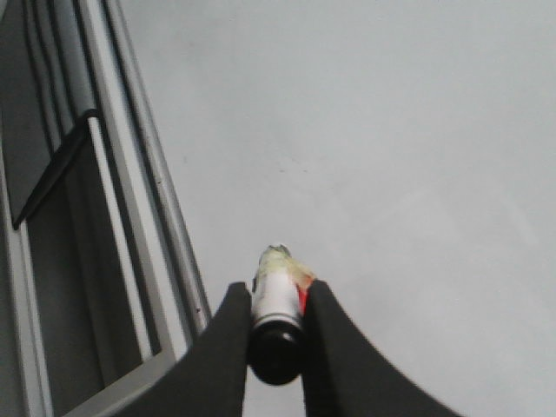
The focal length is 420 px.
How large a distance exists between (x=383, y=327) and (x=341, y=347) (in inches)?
6.74

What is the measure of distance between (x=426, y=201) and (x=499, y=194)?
3.6cm

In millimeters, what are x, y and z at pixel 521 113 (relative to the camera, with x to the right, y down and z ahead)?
(112, -40, 200)

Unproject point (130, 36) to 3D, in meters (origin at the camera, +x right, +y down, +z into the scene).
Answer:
(-0.160, -0.173, 0.456)

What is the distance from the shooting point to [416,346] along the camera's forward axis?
22.7cm

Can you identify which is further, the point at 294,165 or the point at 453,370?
the point at 294,165

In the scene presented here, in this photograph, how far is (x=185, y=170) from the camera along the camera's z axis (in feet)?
1.227

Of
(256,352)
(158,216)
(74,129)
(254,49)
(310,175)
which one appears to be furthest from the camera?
(74,129)

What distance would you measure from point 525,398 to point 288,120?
0.675 ft

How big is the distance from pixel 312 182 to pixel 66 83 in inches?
16.88

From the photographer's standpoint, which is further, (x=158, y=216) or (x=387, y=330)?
(x=158, y=216)

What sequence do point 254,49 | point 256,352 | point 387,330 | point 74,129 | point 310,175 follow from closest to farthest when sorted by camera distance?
point 256,352 < point 387,330 < point 310,175 < point 254,49 < point 74,129

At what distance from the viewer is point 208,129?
35.5 centimetres

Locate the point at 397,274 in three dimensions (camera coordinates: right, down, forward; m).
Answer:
(0.064, 0.042, 0.236)

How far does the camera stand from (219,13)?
0.354 m

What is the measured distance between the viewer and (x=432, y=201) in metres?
0.225

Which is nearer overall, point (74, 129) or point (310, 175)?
point (310, 175)

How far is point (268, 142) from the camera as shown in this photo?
30.7 cm

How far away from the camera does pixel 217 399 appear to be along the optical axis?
65mm

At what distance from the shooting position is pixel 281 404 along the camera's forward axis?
288mm

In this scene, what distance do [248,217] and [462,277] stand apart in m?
0.157

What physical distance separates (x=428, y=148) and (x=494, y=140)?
0.032m

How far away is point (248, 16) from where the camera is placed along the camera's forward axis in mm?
330
